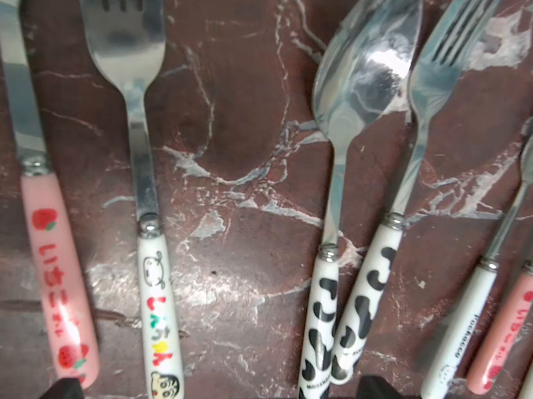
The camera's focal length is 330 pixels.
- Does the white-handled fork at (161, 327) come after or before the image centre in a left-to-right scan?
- before
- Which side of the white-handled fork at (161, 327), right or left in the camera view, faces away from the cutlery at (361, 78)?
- left
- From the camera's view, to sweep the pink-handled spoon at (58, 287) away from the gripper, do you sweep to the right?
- no
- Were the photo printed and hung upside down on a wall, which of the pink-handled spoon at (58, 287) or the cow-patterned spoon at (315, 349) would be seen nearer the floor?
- the pink-handled spoon
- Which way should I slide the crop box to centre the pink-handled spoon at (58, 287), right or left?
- left
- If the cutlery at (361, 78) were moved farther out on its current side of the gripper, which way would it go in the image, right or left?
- right
